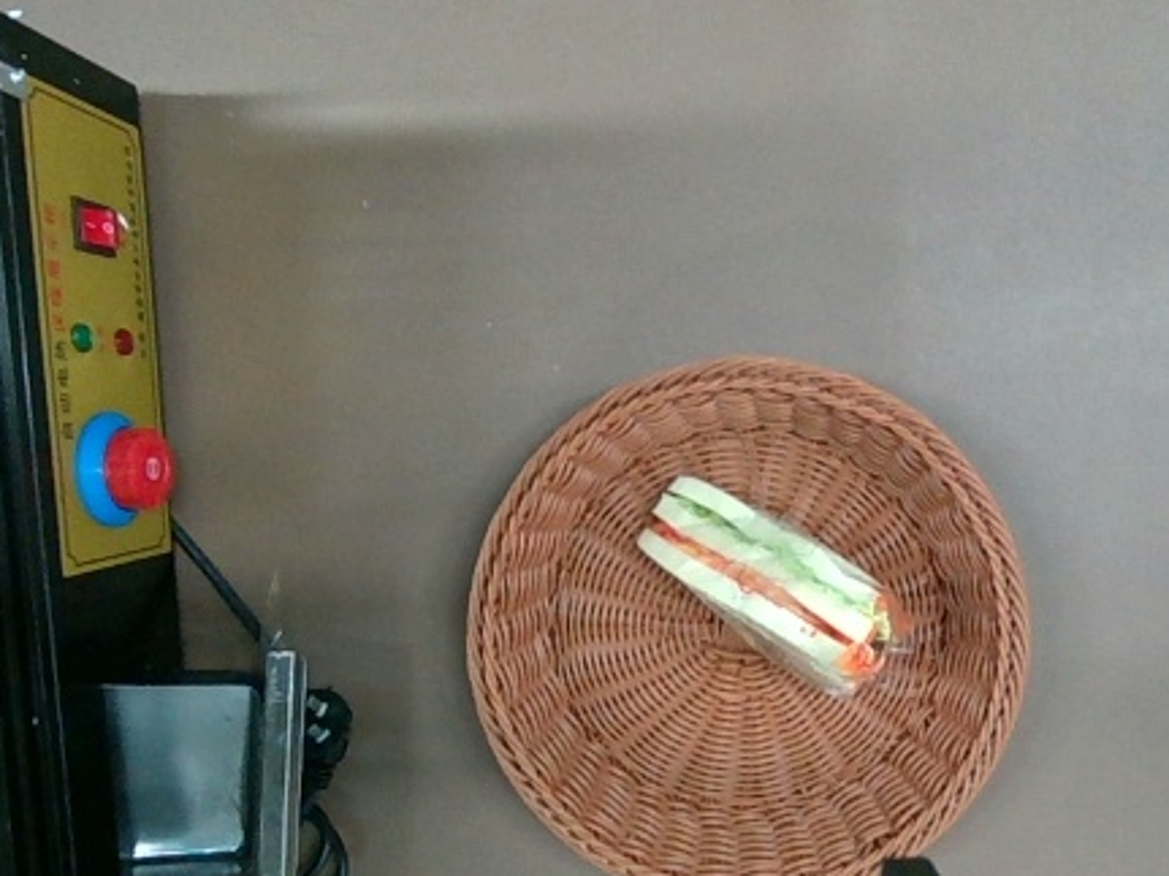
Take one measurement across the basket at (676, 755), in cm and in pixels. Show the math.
Real size ~ 29.0 cm
Opposite edges: (470, 633), (1026, 633)
Size in pixels = 1026 - 470 = 556 px
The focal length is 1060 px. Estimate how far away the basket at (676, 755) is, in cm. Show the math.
Depth = focal length * real size / size in pixels = 1060 * 29.0 / 556 = 55.3 cm
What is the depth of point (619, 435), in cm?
55.1
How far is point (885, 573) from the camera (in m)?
0.58
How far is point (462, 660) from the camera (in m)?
0.61
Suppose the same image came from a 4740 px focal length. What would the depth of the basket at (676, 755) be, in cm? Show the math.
Depth = focal length * real size / size in pixels = 4740 * 29.0 / 556 = 247.2 cm
